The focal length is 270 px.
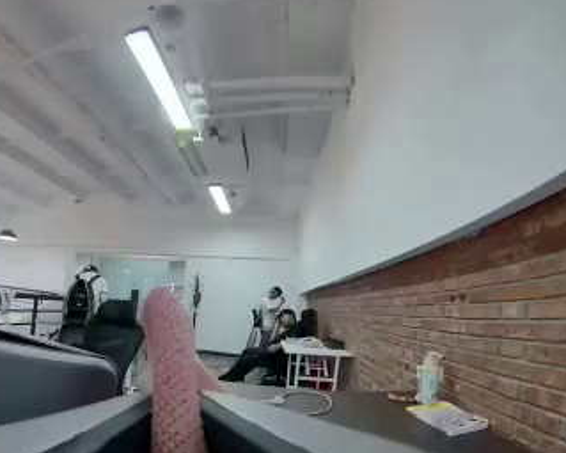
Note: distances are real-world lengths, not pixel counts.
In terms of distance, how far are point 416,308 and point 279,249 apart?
4.583 metres

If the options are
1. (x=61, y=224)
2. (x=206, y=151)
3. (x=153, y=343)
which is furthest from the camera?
(x=61, y=224)

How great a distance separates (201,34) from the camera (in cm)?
206.3

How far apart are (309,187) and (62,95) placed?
12.907 ft

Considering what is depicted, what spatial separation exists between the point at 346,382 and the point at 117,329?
220.5 centimetres

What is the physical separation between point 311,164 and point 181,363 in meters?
4.309

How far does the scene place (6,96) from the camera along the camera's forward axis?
1985mm

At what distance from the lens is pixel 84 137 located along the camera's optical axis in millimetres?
3226

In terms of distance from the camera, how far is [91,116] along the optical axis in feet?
8.995

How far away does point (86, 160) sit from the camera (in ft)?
12.250

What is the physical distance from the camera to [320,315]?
4.193 metres

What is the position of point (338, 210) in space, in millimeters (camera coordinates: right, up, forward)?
(573, 167, 2946)

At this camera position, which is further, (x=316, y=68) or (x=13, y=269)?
(x=13, y=269)

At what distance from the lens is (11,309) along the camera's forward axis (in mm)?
1973

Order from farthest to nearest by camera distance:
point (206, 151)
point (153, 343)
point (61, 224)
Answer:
point (61, 224) → point (206, 151) → point (153, 343)

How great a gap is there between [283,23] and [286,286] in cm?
482.6

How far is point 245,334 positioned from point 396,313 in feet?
14.398

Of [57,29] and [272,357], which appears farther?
[272,357]

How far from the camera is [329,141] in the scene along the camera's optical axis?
332.2 cm

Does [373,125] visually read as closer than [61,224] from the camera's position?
Yes

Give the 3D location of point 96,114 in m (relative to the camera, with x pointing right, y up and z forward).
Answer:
(-2.281, 1.567, 2.794)

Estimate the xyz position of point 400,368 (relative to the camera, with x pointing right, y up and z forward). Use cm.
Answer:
(76.8, -82.7, 157.6)

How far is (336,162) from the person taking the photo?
9.866ft
